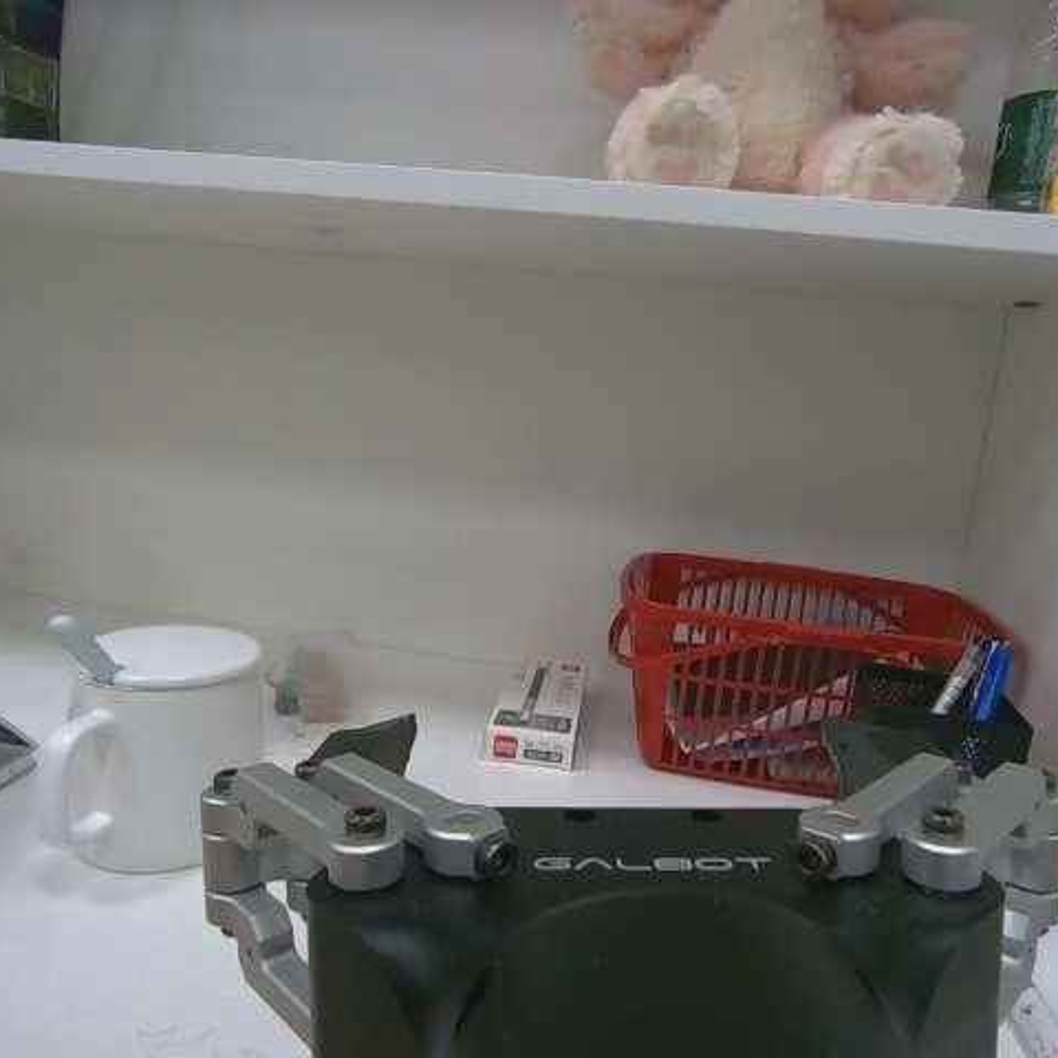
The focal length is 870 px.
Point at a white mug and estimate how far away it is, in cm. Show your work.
Position in the image: (128, 765)
Endpoints: (149, 627), (149, 871)
Size in the image = 871 − 627 = 244 px
True size ≈ 11.7 cm
Distance from the camera = focal length × true size / size in the image = 870 × 11.7 / 244 = 41.7 cm
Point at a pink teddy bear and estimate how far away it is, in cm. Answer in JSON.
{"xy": [803, 98], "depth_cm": 50.5}
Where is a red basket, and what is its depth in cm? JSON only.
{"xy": [746, 651], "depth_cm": 51.7}
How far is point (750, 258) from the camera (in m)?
0.51
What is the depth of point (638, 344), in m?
0.67
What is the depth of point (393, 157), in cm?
67.3
